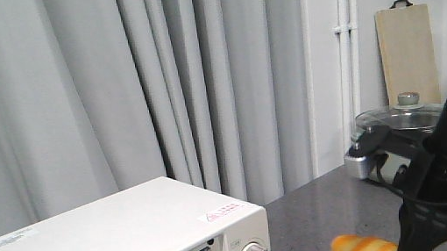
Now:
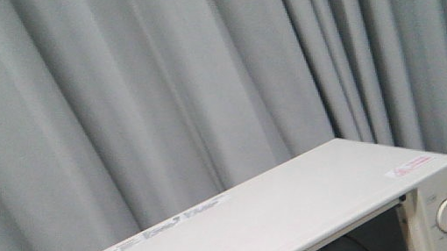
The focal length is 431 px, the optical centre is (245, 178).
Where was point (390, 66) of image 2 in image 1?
[221, 111]
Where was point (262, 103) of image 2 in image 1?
[91, 131]
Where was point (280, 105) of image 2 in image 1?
[112, 135]
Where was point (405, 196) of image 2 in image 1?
[213, 240]
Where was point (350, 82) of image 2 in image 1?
[183, 121]
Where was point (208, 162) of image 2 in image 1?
[21, 187]
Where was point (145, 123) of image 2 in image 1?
out of view
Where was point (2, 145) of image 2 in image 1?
out of view
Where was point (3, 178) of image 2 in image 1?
out of view
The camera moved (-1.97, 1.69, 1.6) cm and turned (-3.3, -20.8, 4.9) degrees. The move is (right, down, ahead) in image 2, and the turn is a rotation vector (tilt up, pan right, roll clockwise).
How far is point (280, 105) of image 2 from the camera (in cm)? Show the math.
In image 1: (112, 135)
Lens distortion: small
With the camera's turn undone = (112, 135) rotated by (3.3, 20.8, -4.9) degrees = (268, 117)
Shift in x = 268 - 280 = -12 px
Pixels from centre = 268 - 245 = 23 px
Depth = (focal length * move right - pixels from centre * move ahead) / shift = (431 * (-1.97) - 23 * 1.6) / (-12) = (-849.07 - 36.8) / (-12) = -885.87 / (-12) = 73.8 cm
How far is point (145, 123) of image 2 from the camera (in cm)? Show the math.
In image 1: out of view, so can't triangulate
Depth by eye: about 61.1 cm
